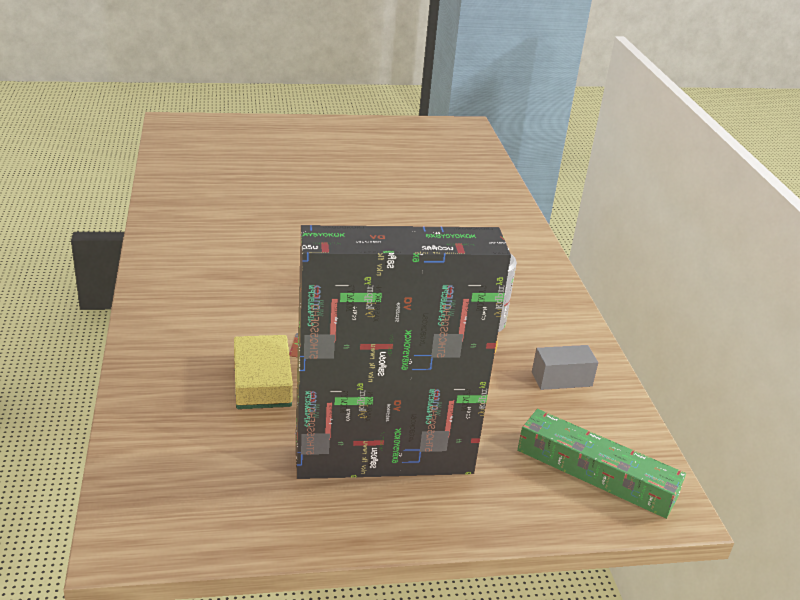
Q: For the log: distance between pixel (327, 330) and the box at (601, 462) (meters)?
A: ~0.361m
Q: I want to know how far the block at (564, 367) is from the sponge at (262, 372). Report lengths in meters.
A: ~0.389m
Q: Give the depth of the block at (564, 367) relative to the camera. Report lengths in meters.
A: ~1.221m
